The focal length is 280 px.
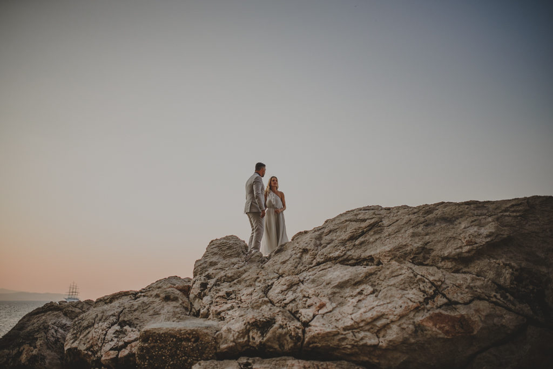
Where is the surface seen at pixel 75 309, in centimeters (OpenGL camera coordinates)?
(-649, -403, -910)

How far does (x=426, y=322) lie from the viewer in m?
4.40

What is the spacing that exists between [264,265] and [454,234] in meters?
4.45

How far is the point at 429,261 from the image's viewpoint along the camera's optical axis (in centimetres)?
523

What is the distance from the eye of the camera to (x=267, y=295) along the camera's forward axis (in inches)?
249

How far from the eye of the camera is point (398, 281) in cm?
504

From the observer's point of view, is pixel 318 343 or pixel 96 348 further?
pixel 96 348

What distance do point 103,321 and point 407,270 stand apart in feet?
24.2

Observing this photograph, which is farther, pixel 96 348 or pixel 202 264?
pixel 202 264

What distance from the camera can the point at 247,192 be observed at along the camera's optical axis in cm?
1004

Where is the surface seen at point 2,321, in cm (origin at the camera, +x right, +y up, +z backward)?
(-5928, -2979, -6112)

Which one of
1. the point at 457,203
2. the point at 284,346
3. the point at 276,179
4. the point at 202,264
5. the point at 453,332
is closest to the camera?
the point at 453,332

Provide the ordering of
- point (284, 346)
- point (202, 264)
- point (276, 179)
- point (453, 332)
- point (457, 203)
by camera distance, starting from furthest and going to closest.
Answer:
point (276, 179), point (202, 264), point (457, 203), point (284, 346), point (453, 332)

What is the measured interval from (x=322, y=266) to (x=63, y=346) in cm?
722

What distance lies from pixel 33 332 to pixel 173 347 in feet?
17.9

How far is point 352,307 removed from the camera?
5027mm

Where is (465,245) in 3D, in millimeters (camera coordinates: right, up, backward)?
(3403, -1102, -5070)

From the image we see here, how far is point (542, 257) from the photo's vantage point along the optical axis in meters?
4.68

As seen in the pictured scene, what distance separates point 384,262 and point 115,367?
6.05 m

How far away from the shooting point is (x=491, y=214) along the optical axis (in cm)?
552

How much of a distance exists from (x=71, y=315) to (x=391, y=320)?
962 centimetres

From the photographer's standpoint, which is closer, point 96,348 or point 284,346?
point 284,346

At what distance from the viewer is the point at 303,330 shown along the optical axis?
514cm
